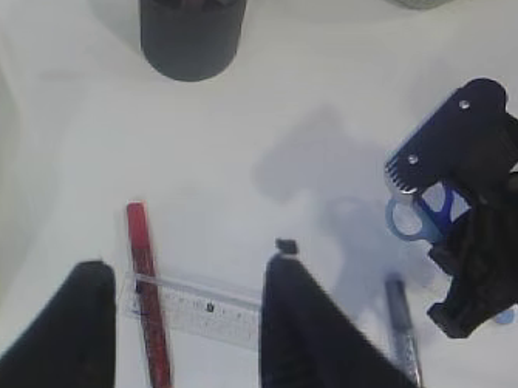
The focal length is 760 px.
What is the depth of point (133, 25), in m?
0.622
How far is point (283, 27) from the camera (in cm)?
62.6
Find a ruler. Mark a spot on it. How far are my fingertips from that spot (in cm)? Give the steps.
Where the fingertips would meet: at (190, 313), depth ≈ 12.0 cm
Ruler: at (200, 311), depth ≈ 52.6 cm
Ahead = object depth − fingertip depth = 52.6 − 12.0 = 40.6 cm
Right of the fingertips ≈ 1.5 cm
Down from the fingertips ≈ 10.6 cm
Straight-line distance = √(ahead² + right² + down²) = √(40.6² + 1.5² + 10.6²) = 42.0 cm
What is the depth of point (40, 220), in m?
0.553
